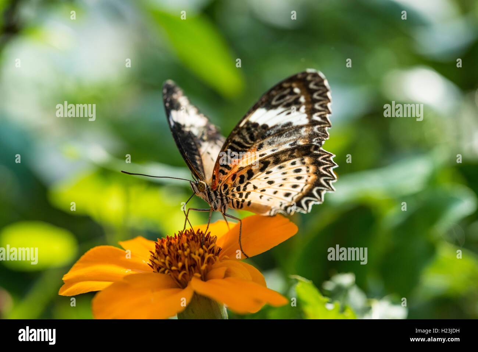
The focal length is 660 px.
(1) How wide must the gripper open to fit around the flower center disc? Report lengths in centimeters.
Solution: 2.0 cm
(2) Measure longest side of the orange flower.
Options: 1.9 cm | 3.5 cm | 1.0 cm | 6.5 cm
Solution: 6.5 cm
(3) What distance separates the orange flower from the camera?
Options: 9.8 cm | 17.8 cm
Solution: 17.8 cm
